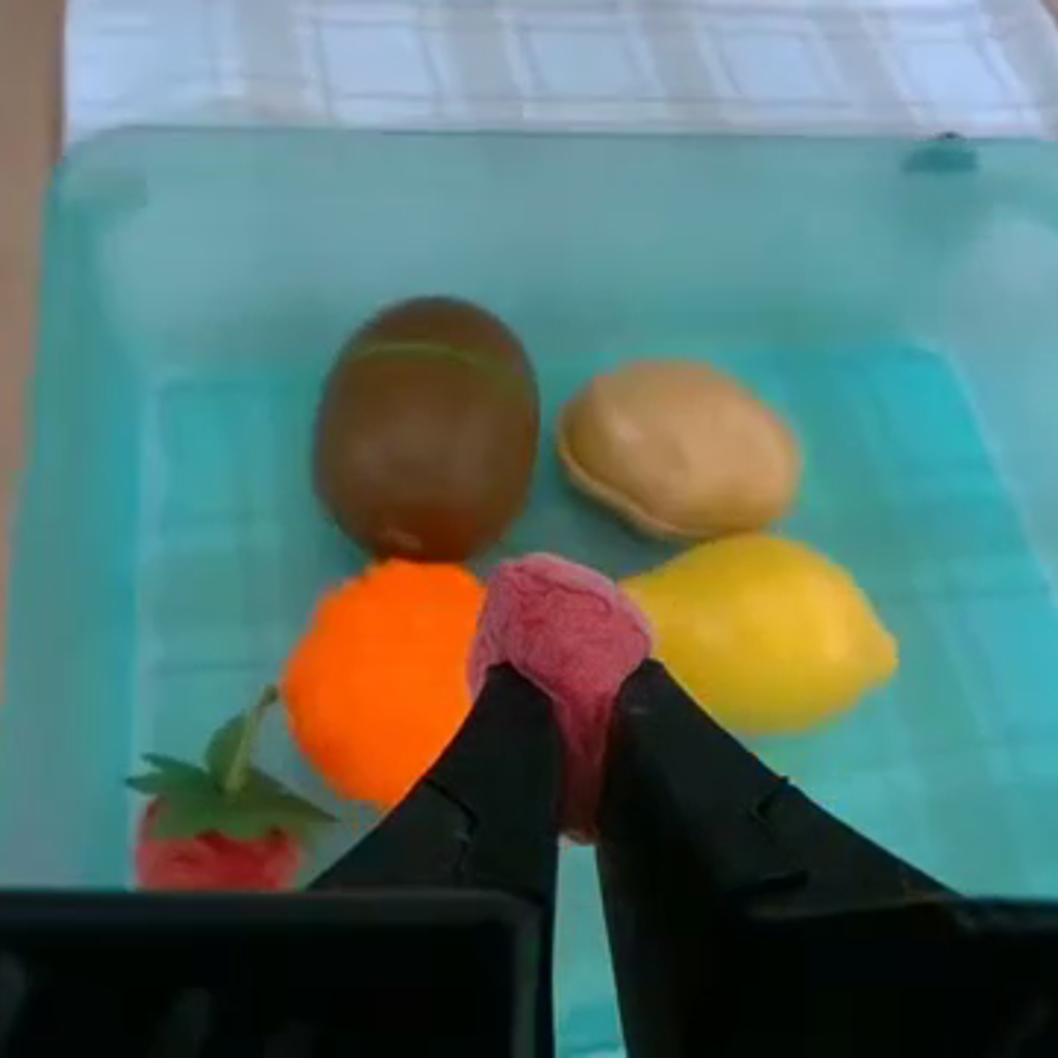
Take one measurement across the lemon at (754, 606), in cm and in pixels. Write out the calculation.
True size ≈ 4.4 cm
Edges: (722, 538), (811, 724)
Size in pixels = √((811 − 722)² + (724 − 538)²) = 206 px
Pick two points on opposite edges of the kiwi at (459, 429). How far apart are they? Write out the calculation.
True size ≈ 4.9 cm
Edges: (315, 429), (539, 429)
Size in pixels = 539 − 315 = 224 px
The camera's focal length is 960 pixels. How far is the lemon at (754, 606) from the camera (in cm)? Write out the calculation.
Distance from the camera = focal length × true size / size in pixels = 960 × 4.4 / 206 = 20.5 cm
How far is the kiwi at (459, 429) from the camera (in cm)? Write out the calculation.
Distance from the camera = focal length × true size / size in pixels = 960 × 4.9 / 224 = 21.0 cm
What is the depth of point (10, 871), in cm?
14.3
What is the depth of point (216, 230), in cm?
22.1
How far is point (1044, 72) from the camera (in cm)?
36.6
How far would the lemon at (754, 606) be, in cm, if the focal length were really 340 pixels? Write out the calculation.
Distance from the camera = focal length × true size / size in pixels = 340 × 4.4 / 206 = 7.3 cm
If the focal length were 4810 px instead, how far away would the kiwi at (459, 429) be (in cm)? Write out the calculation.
Distance from the camera = focal length × true size / size in pixels = 4810 × 4.9 / 224 = 105.2 cm
